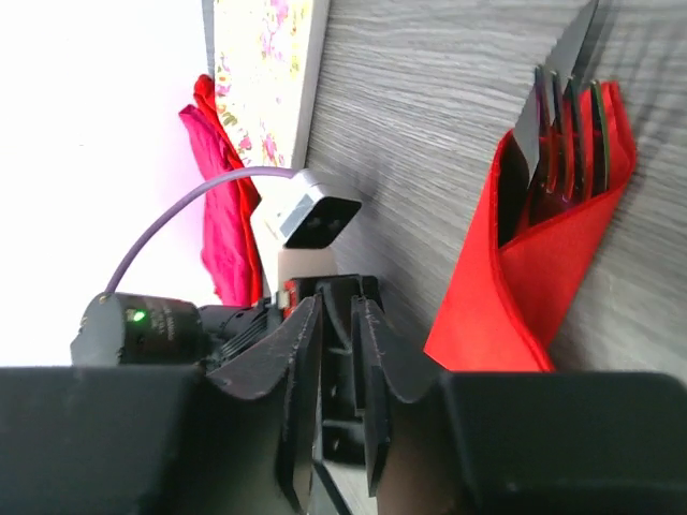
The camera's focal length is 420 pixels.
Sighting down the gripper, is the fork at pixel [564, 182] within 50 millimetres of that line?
nope
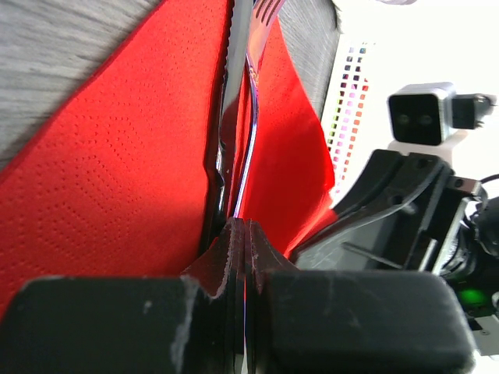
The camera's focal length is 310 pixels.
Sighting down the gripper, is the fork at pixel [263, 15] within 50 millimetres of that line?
nope
